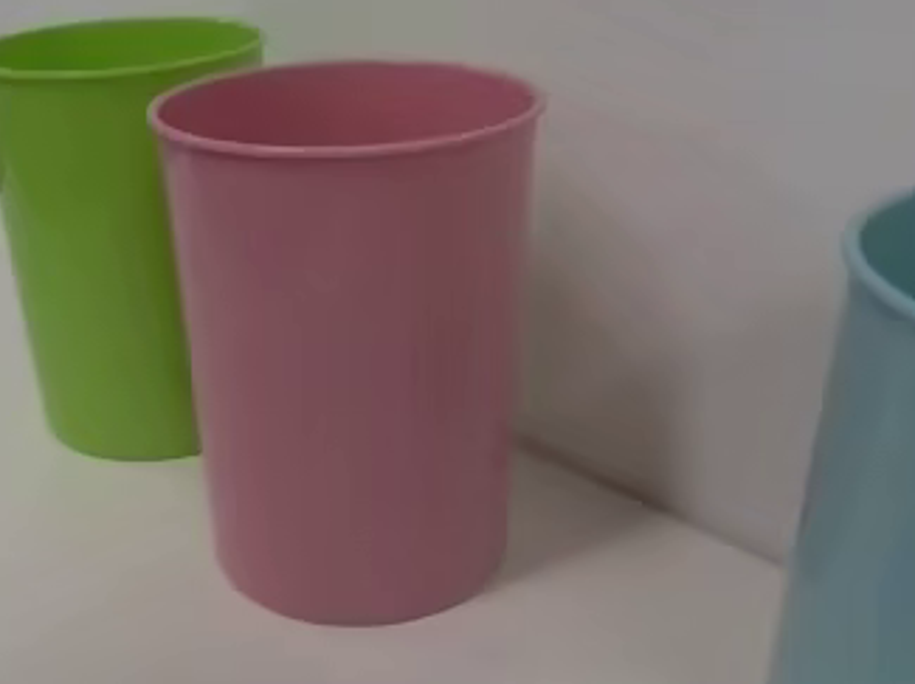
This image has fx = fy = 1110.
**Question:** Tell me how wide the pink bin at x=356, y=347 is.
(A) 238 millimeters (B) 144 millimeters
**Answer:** (B) 144 millimeters

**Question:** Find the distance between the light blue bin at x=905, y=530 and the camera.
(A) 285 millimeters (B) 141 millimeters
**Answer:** (A) 285 millimeters

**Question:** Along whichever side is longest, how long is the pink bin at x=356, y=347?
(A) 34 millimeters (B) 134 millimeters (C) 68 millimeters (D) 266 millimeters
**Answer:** (D) 266 millimeters

